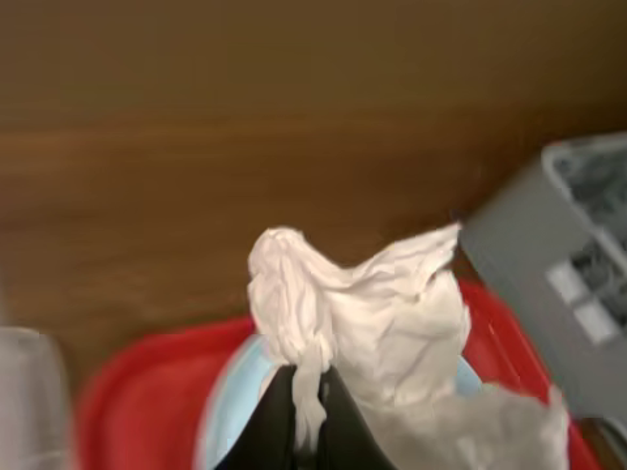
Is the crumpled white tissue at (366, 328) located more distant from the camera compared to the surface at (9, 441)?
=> No
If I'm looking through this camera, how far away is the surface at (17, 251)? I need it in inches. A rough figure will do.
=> 11in
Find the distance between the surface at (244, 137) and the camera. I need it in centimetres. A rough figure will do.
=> 38cm
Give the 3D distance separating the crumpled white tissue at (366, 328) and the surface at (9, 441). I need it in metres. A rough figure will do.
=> 0.20m
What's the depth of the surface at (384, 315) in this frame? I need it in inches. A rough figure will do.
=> 5in
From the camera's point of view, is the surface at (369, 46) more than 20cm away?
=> Yes
